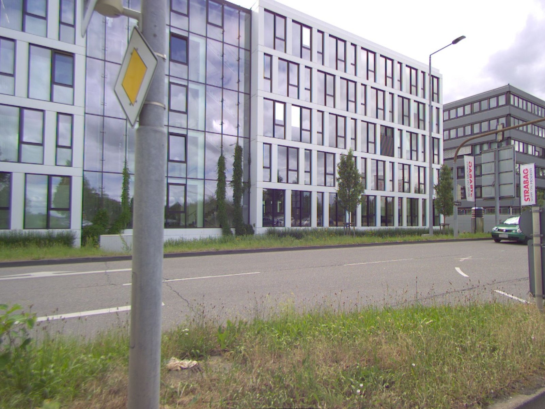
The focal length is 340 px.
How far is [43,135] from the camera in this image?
64.8 feet

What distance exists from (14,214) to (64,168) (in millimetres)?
3403

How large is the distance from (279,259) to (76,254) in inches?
225

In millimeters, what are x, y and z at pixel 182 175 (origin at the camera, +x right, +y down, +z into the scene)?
(-6522, -2011, 24818)

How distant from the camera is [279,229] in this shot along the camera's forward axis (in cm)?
2639

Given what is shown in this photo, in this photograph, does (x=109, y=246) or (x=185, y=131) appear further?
(x=185, y=131)

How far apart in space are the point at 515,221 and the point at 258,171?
22792 mm

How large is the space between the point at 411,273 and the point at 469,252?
5.69m

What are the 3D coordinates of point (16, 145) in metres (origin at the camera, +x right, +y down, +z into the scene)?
(-14.07, -3.14, 19.33)

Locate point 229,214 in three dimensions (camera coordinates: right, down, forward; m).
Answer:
(-3.36, 0.78, 27.00)

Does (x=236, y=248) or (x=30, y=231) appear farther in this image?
(x=30, y=231)

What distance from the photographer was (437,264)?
9.36m

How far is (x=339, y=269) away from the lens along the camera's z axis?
8679 millimetres

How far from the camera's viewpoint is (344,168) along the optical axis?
24.3 meters

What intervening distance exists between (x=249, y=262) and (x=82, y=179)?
19.5m

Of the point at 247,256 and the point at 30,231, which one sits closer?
the point at 247,256

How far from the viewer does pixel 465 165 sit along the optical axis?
1187 inches

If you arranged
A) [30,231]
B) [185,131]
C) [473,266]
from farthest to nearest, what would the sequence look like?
[185,131]
[30,231]
[473,266]

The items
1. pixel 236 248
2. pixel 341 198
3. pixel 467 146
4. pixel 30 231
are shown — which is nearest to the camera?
pixel 236 248

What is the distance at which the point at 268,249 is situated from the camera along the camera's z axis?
12.4 meters

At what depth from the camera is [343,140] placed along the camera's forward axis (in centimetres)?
3169

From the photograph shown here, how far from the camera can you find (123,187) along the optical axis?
22.8 metres

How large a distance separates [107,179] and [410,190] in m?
29.2
